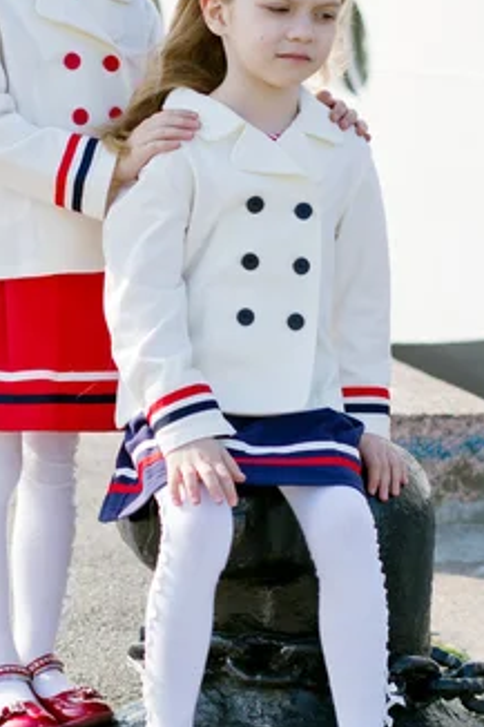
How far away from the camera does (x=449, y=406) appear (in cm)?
471

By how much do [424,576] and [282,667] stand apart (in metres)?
0.27

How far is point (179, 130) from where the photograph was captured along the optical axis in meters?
2.76

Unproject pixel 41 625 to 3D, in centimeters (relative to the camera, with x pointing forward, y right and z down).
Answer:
(314, -32, 41)

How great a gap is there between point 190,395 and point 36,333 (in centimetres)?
41

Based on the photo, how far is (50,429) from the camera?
3.00 m

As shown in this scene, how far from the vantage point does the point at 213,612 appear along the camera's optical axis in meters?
2.82

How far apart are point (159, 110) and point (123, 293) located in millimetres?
340

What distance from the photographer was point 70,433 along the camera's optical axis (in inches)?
122

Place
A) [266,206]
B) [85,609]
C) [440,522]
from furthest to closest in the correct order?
[440,522], [85,609], [266,206]

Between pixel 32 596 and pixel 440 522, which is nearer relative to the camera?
pixel 32 596

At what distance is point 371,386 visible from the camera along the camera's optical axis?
290 cm

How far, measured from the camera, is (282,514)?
9.06ft

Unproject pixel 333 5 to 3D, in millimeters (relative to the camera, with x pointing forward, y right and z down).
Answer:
(2785, 130, -510)

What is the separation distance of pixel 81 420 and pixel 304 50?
2.23ft

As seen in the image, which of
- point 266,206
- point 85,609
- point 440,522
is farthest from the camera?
point 440,522

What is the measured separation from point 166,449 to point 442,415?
2.03 m

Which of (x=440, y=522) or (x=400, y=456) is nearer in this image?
(x=400, y=456)

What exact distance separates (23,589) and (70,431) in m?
0.29

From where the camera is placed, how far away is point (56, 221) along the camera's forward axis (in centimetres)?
298

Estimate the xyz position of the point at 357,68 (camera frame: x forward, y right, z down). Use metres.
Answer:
(6.57, 0.39, -0.99)

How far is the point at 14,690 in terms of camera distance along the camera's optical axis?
119 inches
